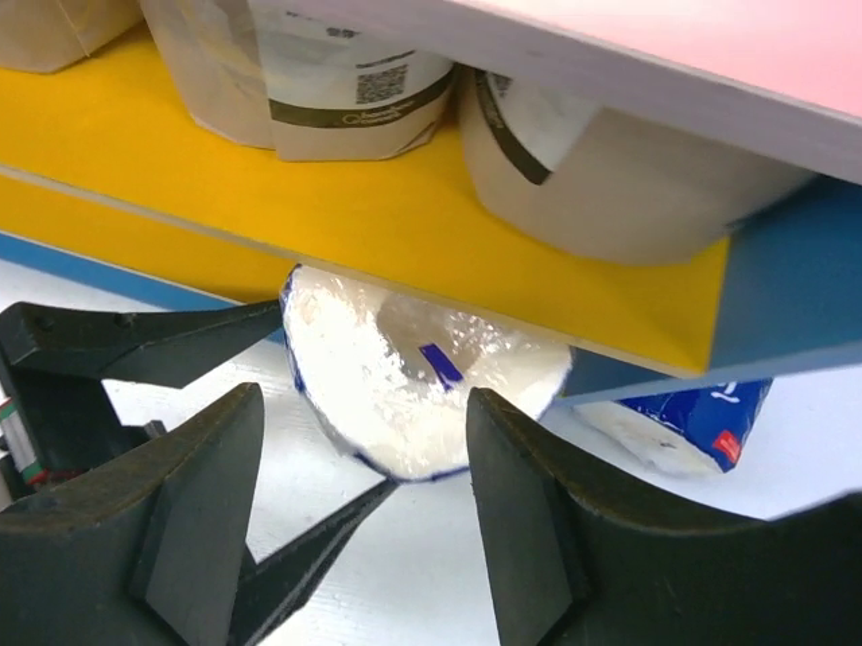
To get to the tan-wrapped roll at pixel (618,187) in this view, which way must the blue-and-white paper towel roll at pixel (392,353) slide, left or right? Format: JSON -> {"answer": "right"}
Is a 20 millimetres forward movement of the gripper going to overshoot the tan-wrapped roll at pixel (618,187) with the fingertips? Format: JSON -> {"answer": false}
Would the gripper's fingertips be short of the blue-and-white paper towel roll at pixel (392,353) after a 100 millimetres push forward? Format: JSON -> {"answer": false}
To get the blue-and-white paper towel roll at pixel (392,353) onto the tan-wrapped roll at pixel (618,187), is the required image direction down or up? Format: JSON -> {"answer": "up"}
